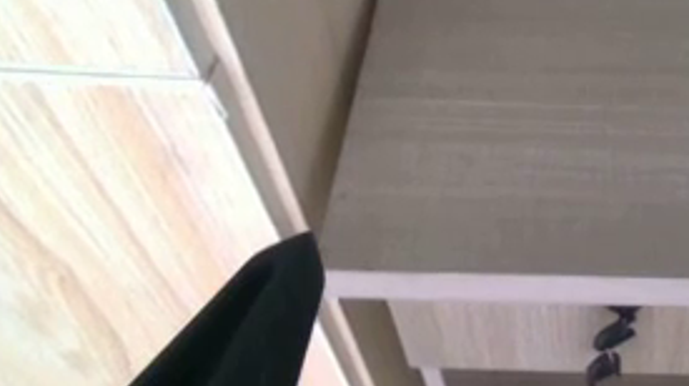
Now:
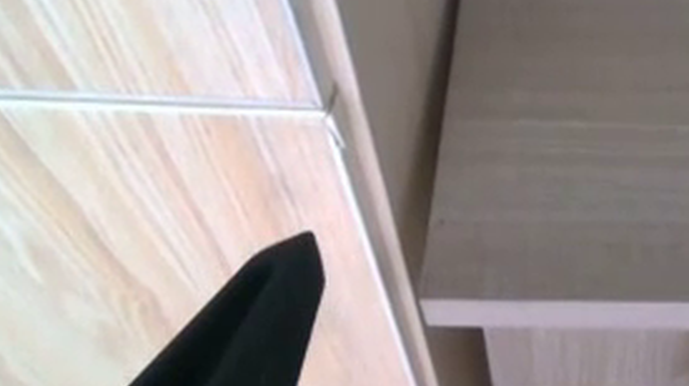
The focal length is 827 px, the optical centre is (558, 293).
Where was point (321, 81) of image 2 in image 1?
[198, 51]
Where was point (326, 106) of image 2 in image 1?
[204, 76]
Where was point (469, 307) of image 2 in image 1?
[369, 279]
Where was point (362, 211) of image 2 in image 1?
[256, 182]
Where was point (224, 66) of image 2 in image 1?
[99, 35]
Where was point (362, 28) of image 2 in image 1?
[244, 2]
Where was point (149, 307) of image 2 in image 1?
[66, 278]
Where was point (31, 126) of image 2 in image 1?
out of view
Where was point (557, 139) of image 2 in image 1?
[465, 118]
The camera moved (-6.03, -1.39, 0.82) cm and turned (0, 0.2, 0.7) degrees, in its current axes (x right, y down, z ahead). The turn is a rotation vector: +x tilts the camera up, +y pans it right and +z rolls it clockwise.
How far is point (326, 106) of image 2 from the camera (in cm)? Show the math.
Same point in image 1: (204, 76)
Lens distortion: small
Corrected for the turn = (204, 76) rotated by (0, -0.2, -0.7) degrees = (198, 80)
Shift in x = 198 - 326 = -128 px
Pixels from centre = 198 - 558 = -360 px
Depth = (focal length * move right - pixels from centre * move ahead) / shift = (827 * (-6.03) - (-360) * 0.82) / (-128) = (-4986.81 - (-295.2)) / (-128) = -4691.61 / (-128) = 36.7 cm
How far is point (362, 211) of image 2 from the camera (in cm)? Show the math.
Same point in image 1: (256, 182)
Lens distortion: small
Corrected for the turn = (256, 182) rotated by (0, -0.2, -0.7) degrees = (251, 186)
Shift in x = 251 - 362 = -111 px
Pixels from centre = 251 - 558 = -307 px
Depth = (focal length * move right - pixels from centre * move ahead) / shift = (827 * (-6.03) - (-307) * 0.82) / (-111) = (-4986.81 - (-251.74)) / (-111) = -4735.07 / (-111) = 42.7 cm
